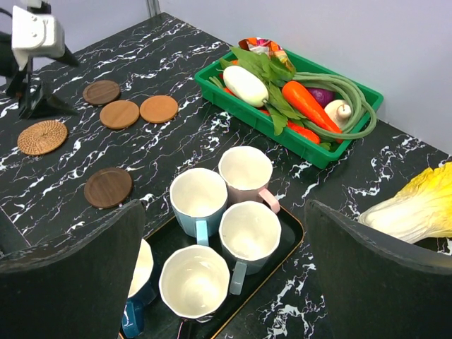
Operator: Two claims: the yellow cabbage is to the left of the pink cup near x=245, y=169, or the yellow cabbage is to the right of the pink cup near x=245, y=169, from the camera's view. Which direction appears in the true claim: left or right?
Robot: Right
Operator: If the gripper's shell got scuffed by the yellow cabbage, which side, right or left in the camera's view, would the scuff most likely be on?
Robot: Right
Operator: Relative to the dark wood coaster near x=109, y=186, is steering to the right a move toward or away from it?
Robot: Away from
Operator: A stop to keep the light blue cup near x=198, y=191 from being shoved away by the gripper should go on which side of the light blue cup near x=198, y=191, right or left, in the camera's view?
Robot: Left
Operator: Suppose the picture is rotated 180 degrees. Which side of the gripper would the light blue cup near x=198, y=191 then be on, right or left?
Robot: Right
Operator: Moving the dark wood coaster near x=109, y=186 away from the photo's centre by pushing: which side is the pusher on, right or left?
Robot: Right
